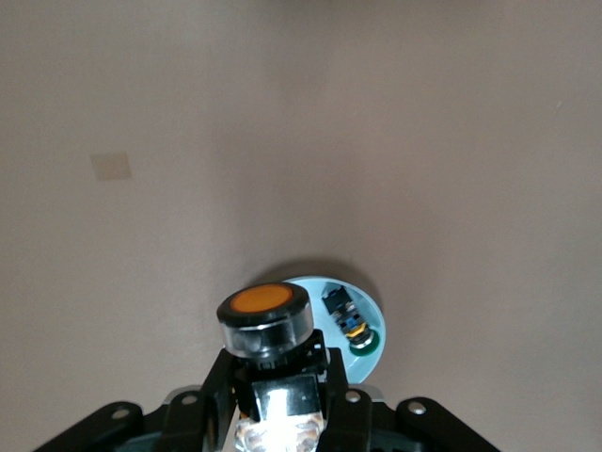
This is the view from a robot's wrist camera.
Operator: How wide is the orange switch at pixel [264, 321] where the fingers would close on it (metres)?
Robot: 0.035
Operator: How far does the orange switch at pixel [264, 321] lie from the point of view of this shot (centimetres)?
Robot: 12.9
